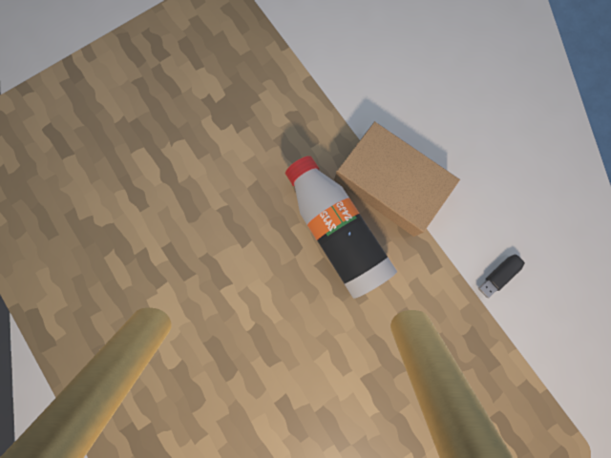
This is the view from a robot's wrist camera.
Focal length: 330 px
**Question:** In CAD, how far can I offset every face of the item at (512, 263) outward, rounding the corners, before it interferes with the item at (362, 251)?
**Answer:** 8.5 cm

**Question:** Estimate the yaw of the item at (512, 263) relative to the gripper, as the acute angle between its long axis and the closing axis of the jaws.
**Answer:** 41 degrees

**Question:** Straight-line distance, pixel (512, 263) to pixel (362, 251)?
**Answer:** 15.2 cm

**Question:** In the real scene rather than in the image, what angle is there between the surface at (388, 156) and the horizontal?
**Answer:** 0 degrees

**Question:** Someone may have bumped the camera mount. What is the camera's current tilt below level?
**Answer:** 81 degrees

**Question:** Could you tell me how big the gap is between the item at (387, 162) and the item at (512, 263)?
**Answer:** 7.6 cm

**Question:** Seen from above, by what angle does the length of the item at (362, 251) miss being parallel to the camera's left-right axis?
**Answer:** 58 degrees

